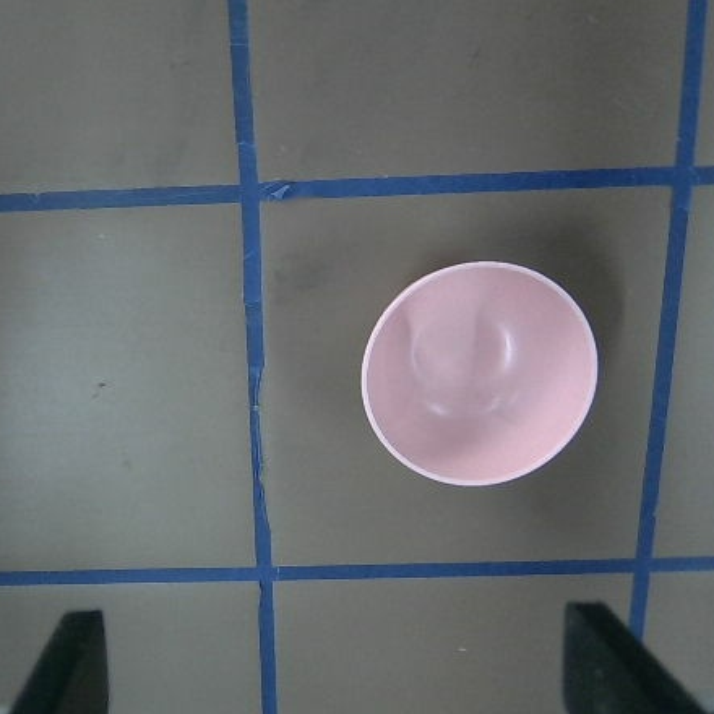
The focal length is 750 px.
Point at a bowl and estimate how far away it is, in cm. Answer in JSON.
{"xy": [481, 372], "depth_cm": 43.8}
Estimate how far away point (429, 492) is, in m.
0.47
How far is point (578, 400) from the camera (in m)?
0.40
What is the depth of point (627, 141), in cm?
40.8
